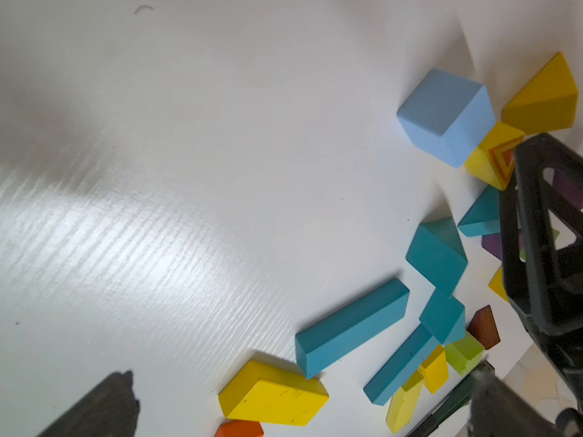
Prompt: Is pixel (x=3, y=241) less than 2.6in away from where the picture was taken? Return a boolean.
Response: False

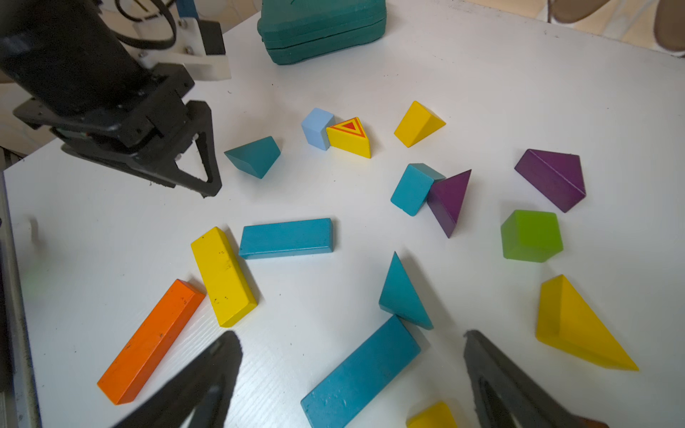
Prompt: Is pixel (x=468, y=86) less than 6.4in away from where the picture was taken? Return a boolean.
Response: False

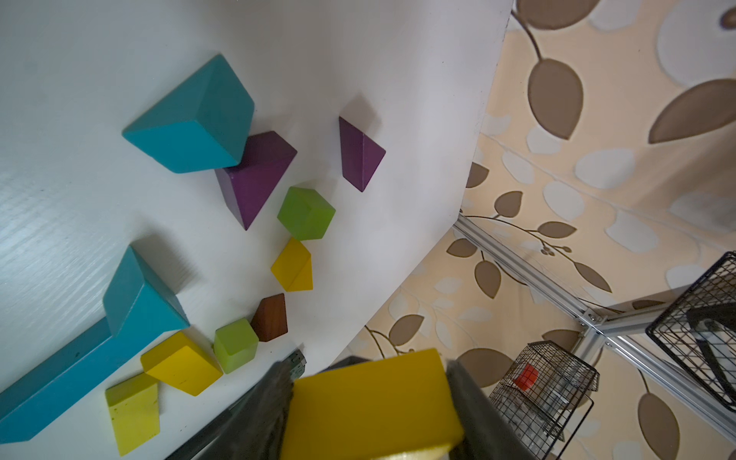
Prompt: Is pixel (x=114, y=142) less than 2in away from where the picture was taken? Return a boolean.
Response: False

